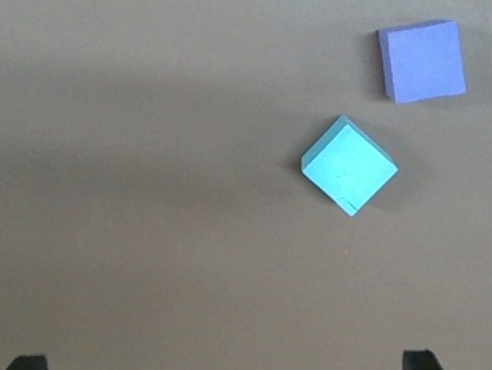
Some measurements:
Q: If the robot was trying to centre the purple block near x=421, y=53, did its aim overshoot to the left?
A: yes
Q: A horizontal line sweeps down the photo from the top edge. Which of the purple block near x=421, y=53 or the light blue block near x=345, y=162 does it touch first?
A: the purple block
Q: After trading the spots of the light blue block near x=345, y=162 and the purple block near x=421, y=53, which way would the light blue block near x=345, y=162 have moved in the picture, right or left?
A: right
